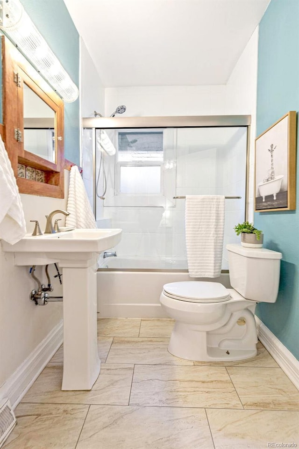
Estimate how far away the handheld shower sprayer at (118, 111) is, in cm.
269.7
